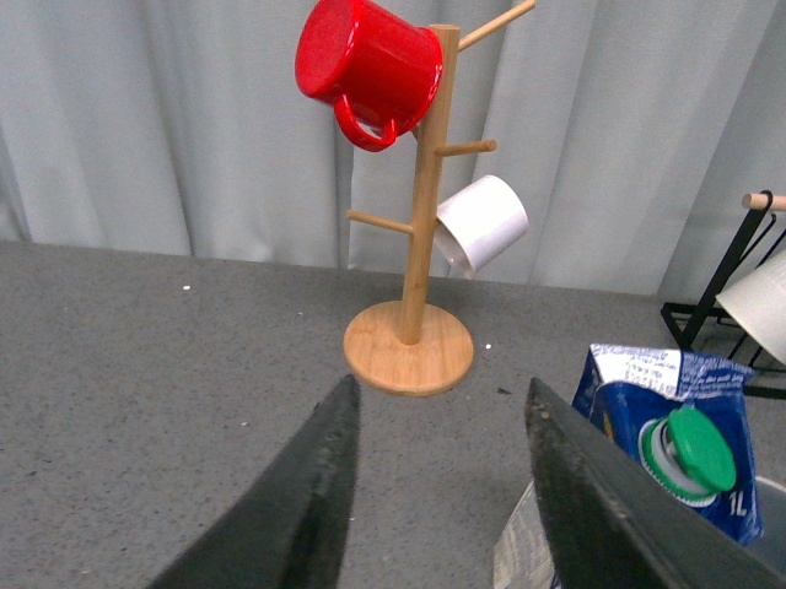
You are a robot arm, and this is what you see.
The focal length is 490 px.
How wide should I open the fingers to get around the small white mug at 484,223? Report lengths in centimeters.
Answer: 6.1 cm.
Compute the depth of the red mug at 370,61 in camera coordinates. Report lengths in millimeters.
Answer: 283 mm.
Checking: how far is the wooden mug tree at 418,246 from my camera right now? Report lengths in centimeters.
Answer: 41.2 cm.
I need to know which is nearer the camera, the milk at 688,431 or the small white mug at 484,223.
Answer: The milk.
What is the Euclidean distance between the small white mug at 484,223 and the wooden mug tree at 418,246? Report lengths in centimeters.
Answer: 5.7 cm.
